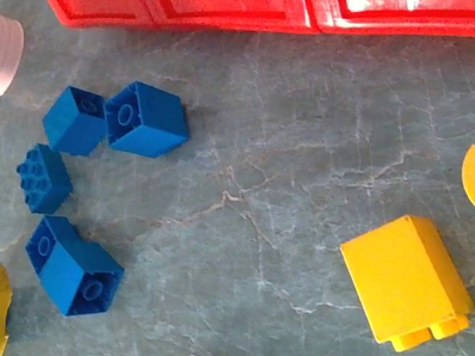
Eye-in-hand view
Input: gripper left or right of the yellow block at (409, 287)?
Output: left
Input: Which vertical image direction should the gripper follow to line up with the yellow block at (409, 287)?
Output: down
